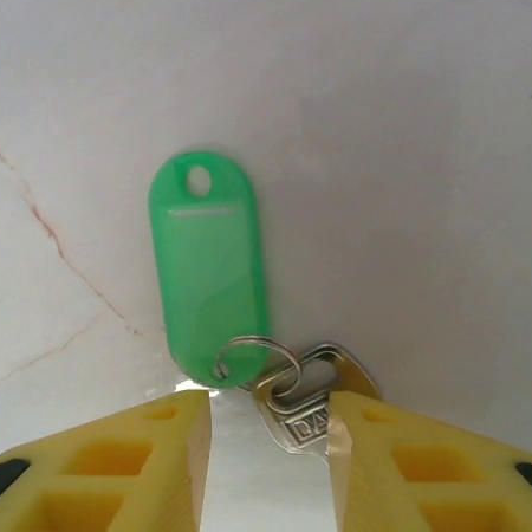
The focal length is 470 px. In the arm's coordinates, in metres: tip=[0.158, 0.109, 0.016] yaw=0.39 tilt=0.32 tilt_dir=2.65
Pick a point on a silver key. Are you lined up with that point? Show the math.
Silver key: pixel (304, 414)
Spot straight below the gripper: (274, 404)
Offset right in the image ≈ 0.007 m
Offset up in the image ≈ -0.002 m
Image right, in the arm's axes = (cos(yaw), sin(yaw)) = (cos(0.39), sin(0.39)) = (0.925, 0.380)
Image up, in the arm's axes = (-sin(yaw), cos(yaw)) = (-0.380, 0.925)
Move = offset right × image right + offset up × image up = 0.007 × (0.925, 0.380) + (-0.002) × (-0.380, 0.925) = (0.007, 0.001) m
New position = tip + move = (0.158, 0.109) + (0.007, 0.001) = (0.165, 0.110) m
Distance to move = √(0.007² + 0.001²) = 0.007 m
Lined up (within 0.02 m)? 0.007 < 0.02, so yes
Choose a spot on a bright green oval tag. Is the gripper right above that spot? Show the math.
Bright green oval tag: pixel (207, 274)
Spot straight below the gripper: (274, 404)
Offset right in the image ≈ -0.013 m
Offset up in the image ≈ 0.028 m
Image right, in the arm's axes = (cos(yaw), sin(yaw)) = (cos(0.39), sin(0.39)) = (0.925, 0.380)
Image up, in the arm's axes = (-sin(yaw), cos(yaw)) = (-0.380, 0.925)
Move = offset right × image right + offset up × image up = -0.013 × (0.925, 0.380) + 0.028 × (-0.380, 0.925) = (-0.023, 0.021) m
New position = tip + move = (0.158, 0.109) + (-0.023, 0.021) = (0.135, 0.130) m
Distance to move = √((-0.023)² + 0.021²) = 0.031 m
Lined up (within 0.02 m)? 0.031 ≥ 0.02, so no
